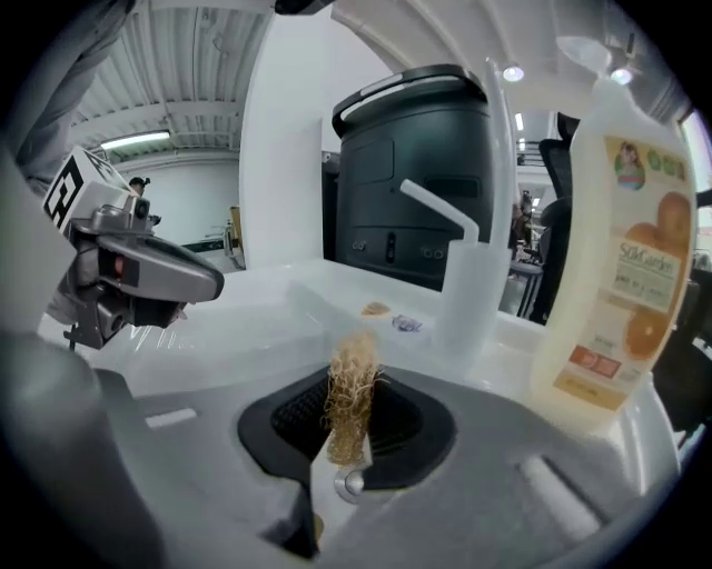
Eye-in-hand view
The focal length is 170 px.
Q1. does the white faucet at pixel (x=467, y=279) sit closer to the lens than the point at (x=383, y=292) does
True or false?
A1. True

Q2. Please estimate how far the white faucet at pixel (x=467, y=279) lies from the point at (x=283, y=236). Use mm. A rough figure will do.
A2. Somewhere around 470 mm.

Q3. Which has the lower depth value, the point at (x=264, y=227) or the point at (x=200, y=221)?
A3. The closer one is the point at (x=264, y=227).

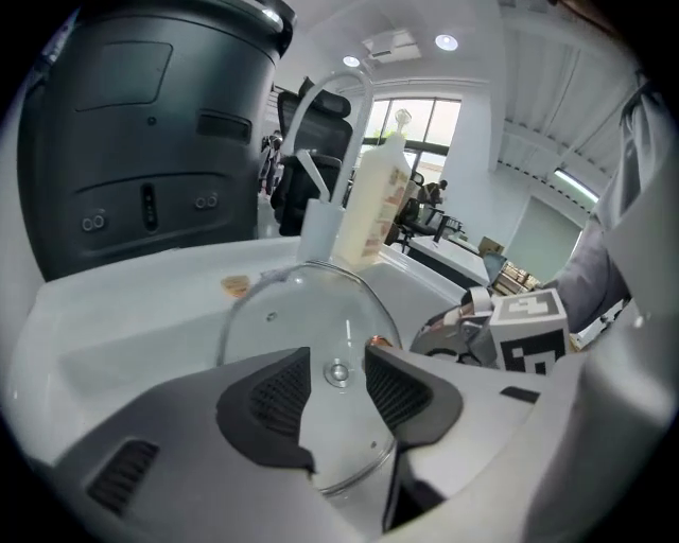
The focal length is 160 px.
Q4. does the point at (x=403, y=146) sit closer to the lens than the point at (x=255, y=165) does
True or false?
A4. True

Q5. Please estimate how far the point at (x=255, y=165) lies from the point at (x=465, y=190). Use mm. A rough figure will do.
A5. Somewhere around 4550 mm.

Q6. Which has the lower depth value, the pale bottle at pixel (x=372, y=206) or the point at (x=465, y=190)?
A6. The closer one is the pale bottle at pixel (x=372, y=206).

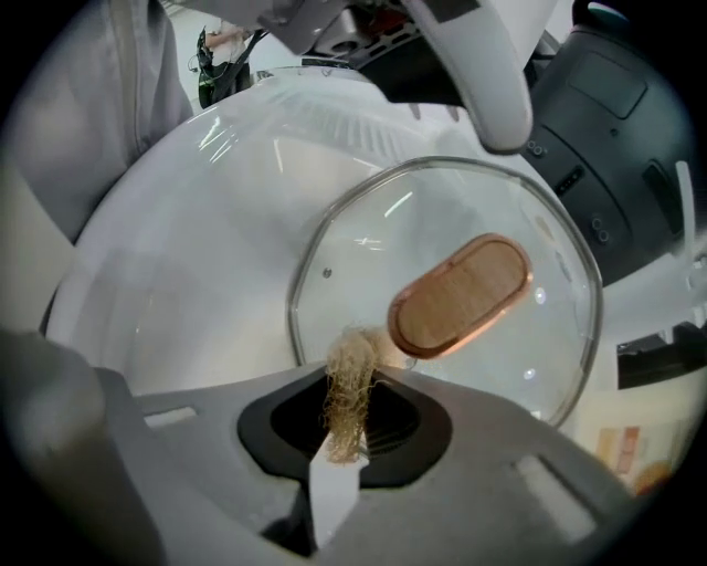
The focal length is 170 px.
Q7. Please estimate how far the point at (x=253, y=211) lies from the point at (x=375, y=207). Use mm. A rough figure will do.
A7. Somewhere around 151 mm.

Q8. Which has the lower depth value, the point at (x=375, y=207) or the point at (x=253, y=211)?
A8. The closer one is the point at (x=253, y=211).

